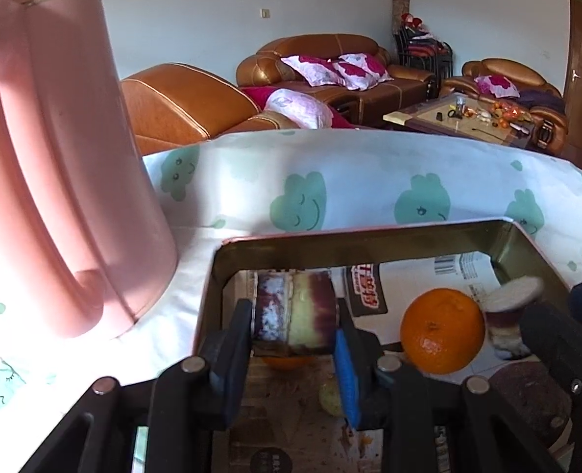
The photo places the spot at (x=306, y=1) at a depth of 236 cm.
In this photo, of the spot at (x=229, y=62) and the spot at (x=267, y=138), the more distant one is the spot at (x=229, y=62).
Relative to the camera, the spot at (x=316, y=387) sits at a depth of 14 cm.
The spot at (x=245, y=74) is farther from the camera than the spot at (x=518, y=205) by 202 cm.
The distance from the camera to the spot at (x=218, y=49) is 207 cm.
